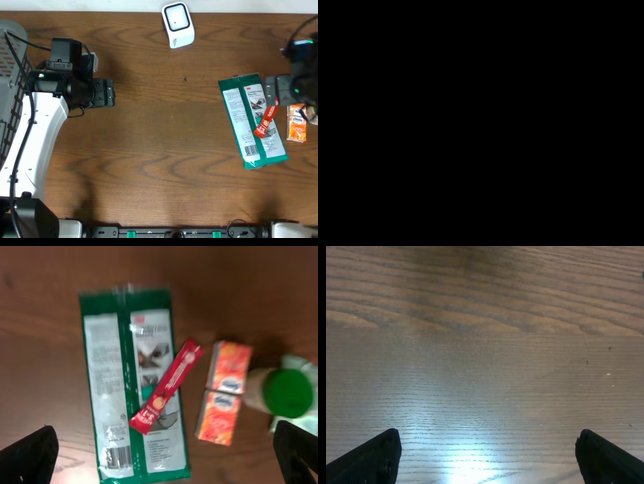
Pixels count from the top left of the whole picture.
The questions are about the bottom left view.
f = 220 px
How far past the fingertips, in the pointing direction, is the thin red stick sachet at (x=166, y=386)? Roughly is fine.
8 inches
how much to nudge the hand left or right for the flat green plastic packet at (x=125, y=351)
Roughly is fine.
left 2 inches
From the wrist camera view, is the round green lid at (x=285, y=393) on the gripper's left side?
no
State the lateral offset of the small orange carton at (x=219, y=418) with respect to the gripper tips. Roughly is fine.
right 3 inches
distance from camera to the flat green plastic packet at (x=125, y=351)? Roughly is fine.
13 inches
